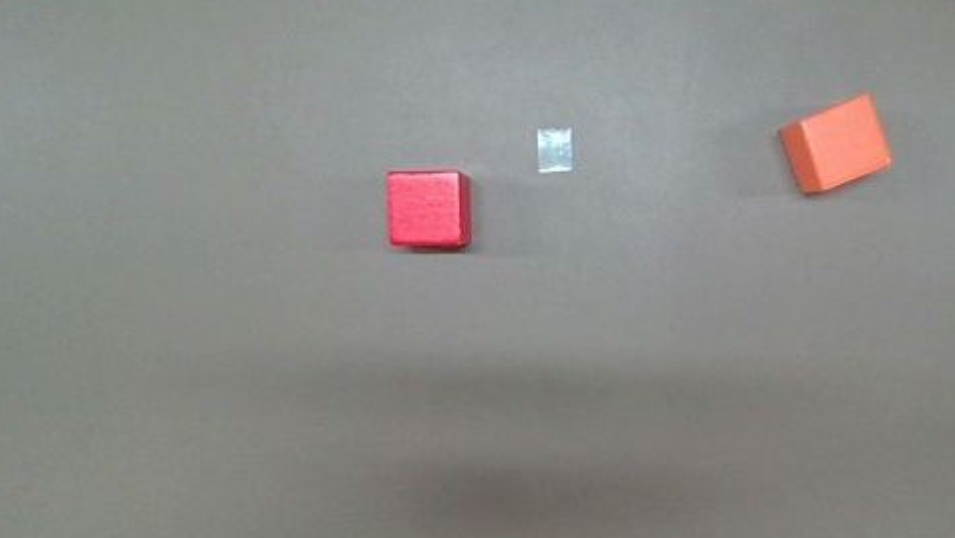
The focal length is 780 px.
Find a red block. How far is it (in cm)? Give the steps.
Position in the image: (426, 198)
Opposite edges: (387, 208), (468, 208)
Size in the image = 468 − 387 = 81 px
Actual size ≈ 5.4 cm
Depth = focal length × actual size / size in the image = 780 × 5.4 / 81 = 52.0 cm
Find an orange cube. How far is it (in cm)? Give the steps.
Position in the image: (839, 144)
Opposite edges: (792, 163), (880, 128)
Size in the image = √((880 − 792)² + (163 − 128)²) = 95 px
Actual size ≈ 6.0 cm
Depth = focal length × actual size / size in the image = 780 × 6.0 / 95 = 49.3 cm
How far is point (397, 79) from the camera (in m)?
0.552
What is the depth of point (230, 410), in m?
0.590
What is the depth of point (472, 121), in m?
0.556
